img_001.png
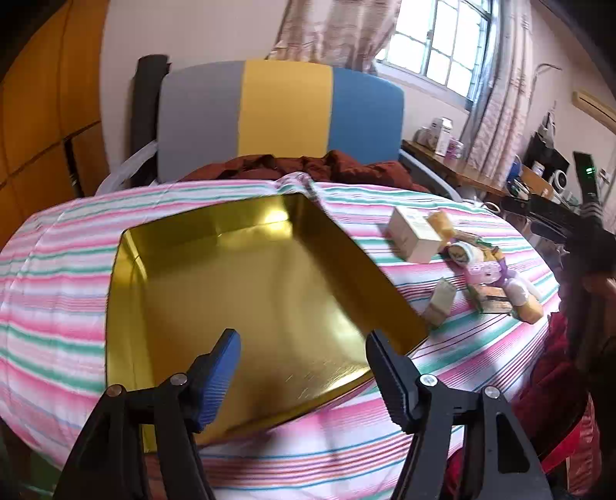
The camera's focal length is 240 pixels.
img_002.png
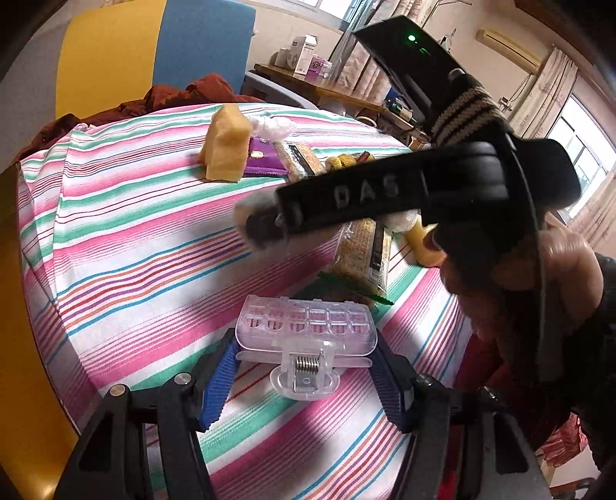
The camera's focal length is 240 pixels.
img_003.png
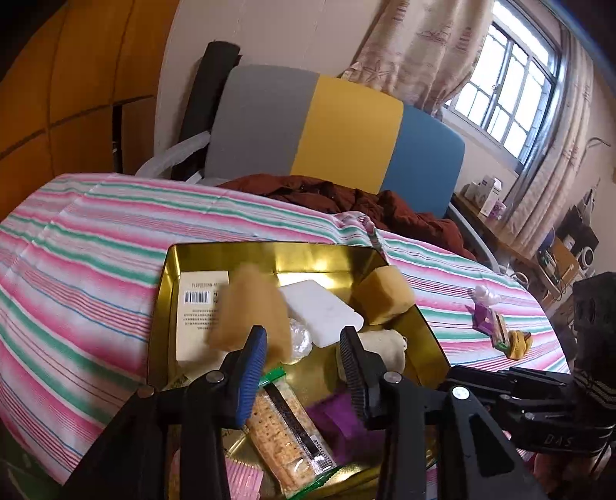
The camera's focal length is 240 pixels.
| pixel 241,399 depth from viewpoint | 7.1 cm |
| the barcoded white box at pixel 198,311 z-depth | 18.4 cm |
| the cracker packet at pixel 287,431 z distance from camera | 15.0 cm |
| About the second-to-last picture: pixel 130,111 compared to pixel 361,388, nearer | pixel 361,388 |
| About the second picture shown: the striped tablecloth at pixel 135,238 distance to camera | 14.9 cm |
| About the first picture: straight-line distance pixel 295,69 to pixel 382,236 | 85.3 cm |
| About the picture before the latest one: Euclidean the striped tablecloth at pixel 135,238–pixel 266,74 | 119.2 cm |
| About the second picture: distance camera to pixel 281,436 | 10.6 cm |
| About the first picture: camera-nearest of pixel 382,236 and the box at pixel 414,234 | the box at pixel 414,234 |
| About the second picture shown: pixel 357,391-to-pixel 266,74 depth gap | 73.8 cm |
